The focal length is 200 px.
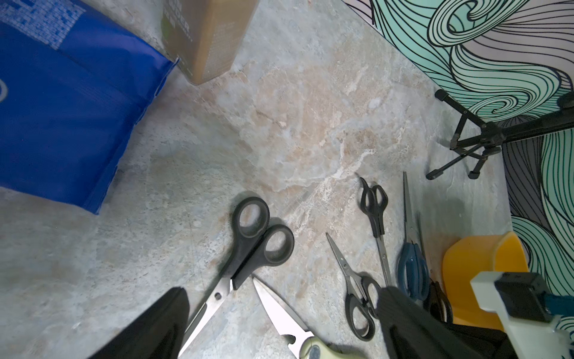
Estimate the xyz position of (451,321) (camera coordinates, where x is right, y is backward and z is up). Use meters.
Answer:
(0.263, -0.314, -0.202)

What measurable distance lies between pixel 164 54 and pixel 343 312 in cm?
28.2

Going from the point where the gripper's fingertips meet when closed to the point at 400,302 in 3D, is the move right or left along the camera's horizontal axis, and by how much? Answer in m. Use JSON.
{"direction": "right", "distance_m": 0.047}

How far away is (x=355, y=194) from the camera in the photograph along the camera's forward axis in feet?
0.825

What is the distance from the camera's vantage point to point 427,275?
0.974 ft

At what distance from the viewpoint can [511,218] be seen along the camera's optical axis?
57.9cm

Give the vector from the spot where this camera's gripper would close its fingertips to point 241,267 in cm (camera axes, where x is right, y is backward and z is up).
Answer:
(-3.4, -6.8, -1.4)

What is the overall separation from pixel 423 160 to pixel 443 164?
72 mm

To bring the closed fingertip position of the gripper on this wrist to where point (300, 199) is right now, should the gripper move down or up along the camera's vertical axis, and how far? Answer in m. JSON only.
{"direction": "up", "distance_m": 0.034}

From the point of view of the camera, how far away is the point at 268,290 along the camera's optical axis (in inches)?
6.96

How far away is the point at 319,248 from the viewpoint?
0.212m

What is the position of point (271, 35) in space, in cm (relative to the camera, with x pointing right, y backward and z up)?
(-1.3, -22.0, 15.1)

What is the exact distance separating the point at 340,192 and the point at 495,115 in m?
0.652

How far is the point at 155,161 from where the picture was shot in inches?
5.85

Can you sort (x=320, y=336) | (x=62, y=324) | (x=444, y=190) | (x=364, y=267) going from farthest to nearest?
(x=444, y=190)
(x=364, y=267)
(x=320, y=336)
(x=62, y=324)

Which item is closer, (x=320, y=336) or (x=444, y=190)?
(x=320, y=336)

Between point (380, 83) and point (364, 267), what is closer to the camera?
point (364, 267)

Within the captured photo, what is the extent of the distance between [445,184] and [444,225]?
2.91 inches

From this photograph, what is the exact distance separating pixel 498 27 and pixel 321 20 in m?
0.347

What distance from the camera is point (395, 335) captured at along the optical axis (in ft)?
0.271

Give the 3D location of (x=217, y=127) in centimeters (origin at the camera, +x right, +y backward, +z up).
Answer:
(-5.7, -17.5, 4.5)

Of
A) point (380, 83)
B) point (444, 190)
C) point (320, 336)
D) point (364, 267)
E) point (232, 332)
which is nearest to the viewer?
point (232, 332)

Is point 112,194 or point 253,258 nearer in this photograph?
point 112,194

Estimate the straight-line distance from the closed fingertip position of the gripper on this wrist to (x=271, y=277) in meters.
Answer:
0.092

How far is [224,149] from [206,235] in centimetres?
6.9

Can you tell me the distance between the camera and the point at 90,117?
0.389ft

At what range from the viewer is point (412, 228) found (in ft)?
0.991
